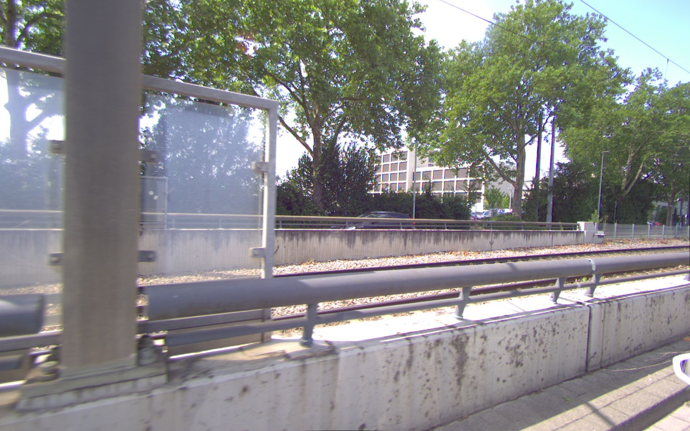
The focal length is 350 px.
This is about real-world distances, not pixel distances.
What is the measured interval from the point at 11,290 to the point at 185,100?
25.6ft

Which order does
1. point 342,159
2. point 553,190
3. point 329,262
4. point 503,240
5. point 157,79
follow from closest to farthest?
point 157,79 < point 329,262 < point 503,240 < point 342,159 < point 553,190

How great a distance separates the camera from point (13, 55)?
1.32 metres

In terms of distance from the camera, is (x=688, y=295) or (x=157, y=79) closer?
(x=157, y=79)

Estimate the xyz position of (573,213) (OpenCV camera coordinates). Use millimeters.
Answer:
(24497, -529, 38353)

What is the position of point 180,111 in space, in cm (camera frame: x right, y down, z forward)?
(-80, -49, 169)

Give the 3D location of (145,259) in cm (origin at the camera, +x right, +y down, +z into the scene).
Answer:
(-503, 99, 880)

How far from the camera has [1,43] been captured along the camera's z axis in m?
1.31

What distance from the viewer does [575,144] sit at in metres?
42.7

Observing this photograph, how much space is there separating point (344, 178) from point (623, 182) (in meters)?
40.8

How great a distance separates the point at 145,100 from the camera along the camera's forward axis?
1552 mm

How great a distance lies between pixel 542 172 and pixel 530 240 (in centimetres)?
2745

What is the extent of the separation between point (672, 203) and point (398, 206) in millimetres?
54568

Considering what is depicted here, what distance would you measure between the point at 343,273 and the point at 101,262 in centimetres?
582

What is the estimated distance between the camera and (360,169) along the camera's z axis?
2561 centimetres

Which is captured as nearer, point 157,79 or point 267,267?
point 157,79

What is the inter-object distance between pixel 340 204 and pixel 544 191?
25627mm

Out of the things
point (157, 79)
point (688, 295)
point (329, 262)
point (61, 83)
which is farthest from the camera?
point (329, 262)

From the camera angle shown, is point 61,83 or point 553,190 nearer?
point 61,83

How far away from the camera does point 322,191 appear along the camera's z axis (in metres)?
23.0

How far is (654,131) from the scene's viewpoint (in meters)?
43.9

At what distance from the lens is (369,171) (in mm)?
23558

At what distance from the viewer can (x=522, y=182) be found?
35110 mm
